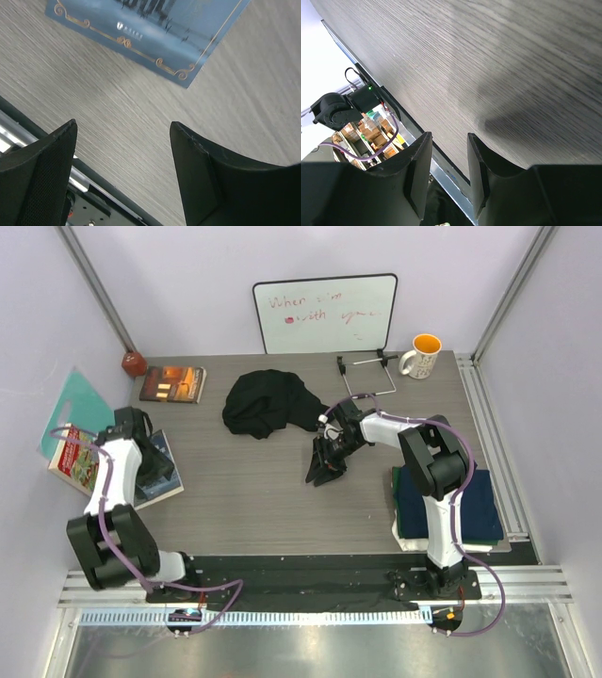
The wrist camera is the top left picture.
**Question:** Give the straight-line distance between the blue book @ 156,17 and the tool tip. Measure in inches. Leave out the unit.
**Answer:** 3.6

